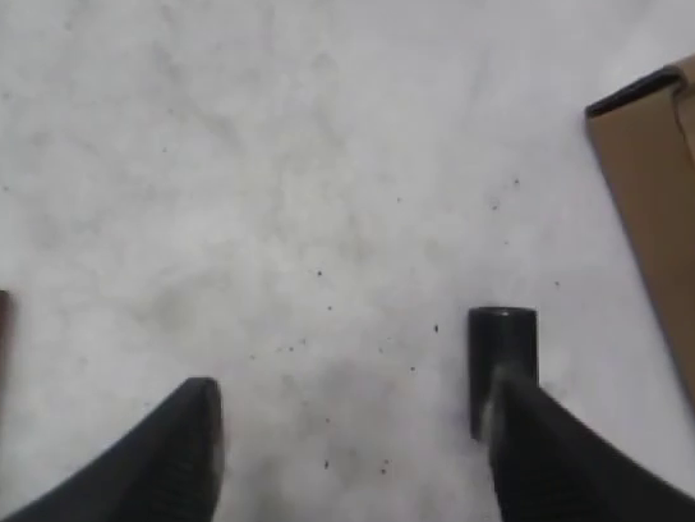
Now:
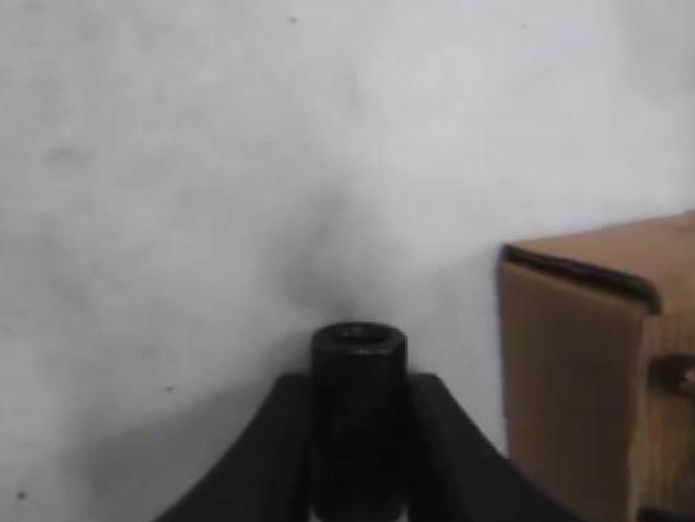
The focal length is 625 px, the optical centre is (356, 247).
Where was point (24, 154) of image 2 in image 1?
[302, 73]
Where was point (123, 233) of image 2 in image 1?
[361, 114]
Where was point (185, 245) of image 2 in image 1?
[398, 117]
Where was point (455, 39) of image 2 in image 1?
out of view
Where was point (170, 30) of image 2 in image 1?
out of view
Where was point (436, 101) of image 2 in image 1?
out of view
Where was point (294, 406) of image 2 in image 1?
on the gripper
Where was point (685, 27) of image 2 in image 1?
out of view
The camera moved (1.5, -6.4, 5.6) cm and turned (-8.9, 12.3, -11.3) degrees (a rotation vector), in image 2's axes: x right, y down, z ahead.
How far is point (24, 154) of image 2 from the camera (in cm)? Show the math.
Same point in image 1: (302, 73)
Lens distortion: small
With the camera's turn undone = (302, 73) rotated by (8.9, -12.3, 11.3) degrees = (205, -68)
Disparity in y = -68 − 154 = -222 px
Pixels from centre = -68 − 247 = -315 px
Depth = (focal length × move down − pixels from centre × move ahead) / disparity = (625 × (-6.4) − (-315) × 5.6) / (-222) = (-4000 − (-1764)) / (-222) = -2236 / (-222) = 10.1 cm
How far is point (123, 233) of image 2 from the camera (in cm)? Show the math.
Same point in image 1: (361, 114)
Lens distortion: small
With the camera's turn undone = (361, 114) rotated by (8.9, -12.3, 11.3) degrees = (261, -5)
Disparity in y = -5 − 233 = -238 px
Pixels from centre = -5 − 247 = -252 px
Depth = (focal length × move down − pixels from centre × move ahead) / disparity = (625 × (-6.4) − (-252) × 5.6) / (-238) = (-4000 − (-1411.2)) / (-238) = -2588.8 / (-238) = 10.9 cm
